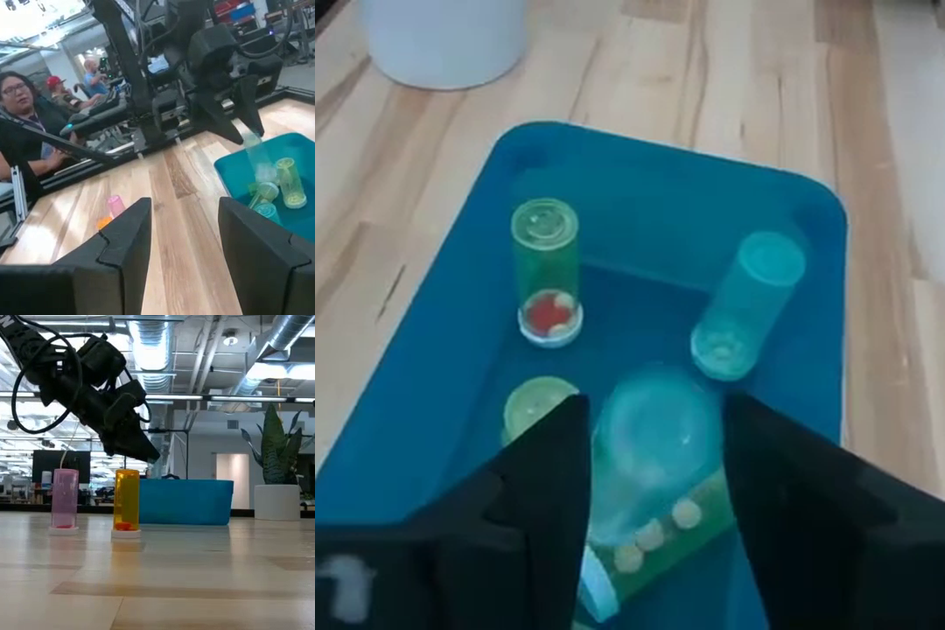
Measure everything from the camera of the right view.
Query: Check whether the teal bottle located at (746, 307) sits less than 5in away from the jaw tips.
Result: Yes.
